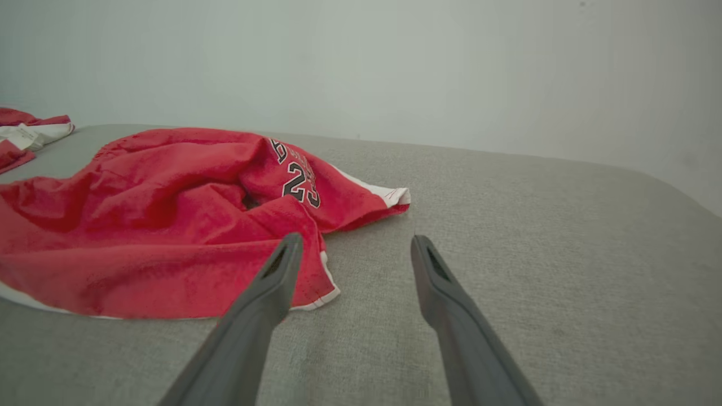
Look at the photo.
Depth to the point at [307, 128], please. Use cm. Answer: 71.2 centimeters.
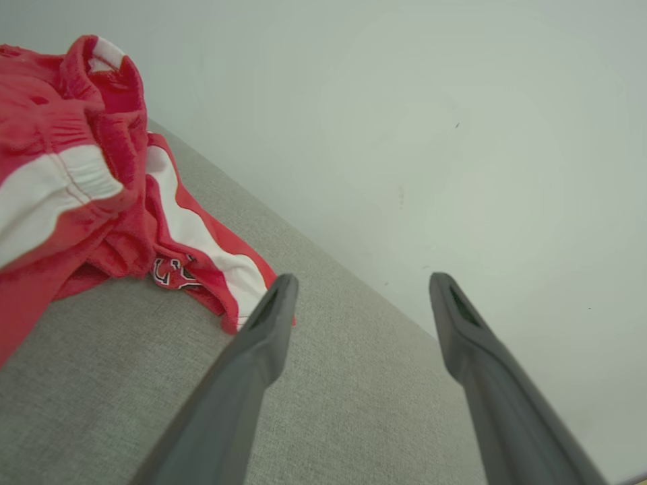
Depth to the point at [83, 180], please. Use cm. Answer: 12.7 centimeters.
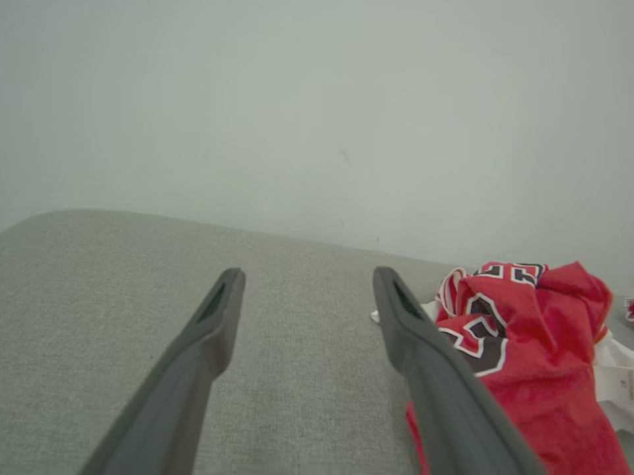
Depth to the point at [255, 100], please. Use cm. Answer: 58.7 centimeters.
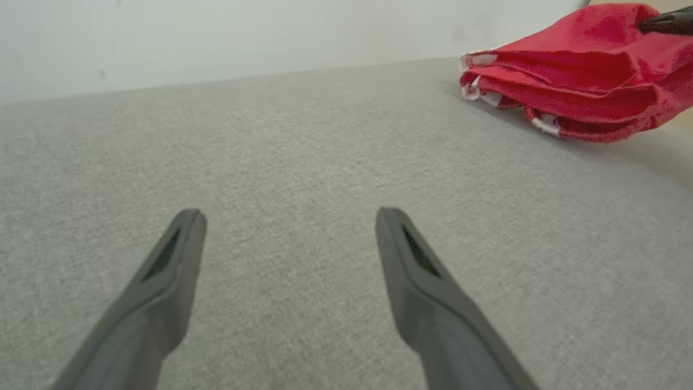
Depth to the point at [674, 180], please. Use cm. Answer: 35.6 centimeters.
